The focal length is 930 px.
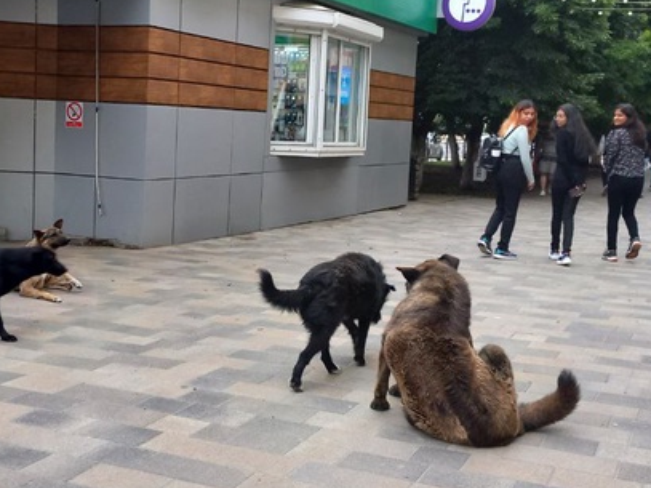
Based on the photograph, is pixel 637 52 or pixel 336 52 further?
pixel 637 52

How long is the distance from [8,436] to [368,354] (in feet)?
8.98

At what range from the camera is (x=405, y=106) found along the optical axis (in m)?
17.7

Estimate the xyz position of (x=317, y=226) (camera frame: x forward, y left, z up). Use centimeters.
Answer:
(1381, 13, 26)

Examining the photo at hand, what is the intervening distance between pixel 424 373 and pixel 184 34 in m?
6.97

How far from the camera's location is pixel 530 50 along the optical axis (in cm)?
1968

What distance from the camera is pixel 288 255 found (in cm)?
1042

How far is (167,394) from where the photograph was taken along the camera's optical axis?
5119 mm

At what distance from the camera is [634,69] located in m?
24.9

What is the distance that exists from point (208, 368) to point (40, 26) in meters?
5.99

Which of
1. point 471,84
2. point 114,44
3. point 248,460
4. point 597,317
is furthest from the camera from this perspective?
point 471,84

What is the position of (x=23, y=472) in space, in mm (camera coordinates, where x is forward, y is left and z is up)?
(3897, 1292, -977)

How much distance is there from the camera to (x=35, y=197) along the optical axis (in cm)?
1035

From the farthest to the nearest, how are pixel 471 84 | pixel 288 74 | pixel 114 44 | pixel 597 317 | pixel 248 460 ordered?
pixel 471 84 → pixel 288 74 → pixel 114 44 → pixel 597 317 → pixel 248 460

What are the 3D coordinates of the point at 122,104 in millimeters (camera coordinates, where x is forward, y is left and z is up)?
(9944, 2190, 1498)

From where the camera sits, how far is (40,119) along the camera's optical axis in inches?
403

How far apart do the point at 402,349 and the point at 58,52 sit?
7.08 m

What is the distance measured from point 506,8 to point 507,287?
1201 cm

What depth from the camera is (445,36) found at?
20.5 metres

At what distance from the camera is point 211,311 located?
24.0ft

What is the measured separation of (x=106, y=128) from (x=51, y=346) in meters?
4.48

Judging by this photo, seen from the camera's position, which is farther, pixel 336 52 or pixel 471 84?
pixel 471 84

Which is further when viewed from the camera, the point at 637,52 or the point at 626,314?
the point at 637,52
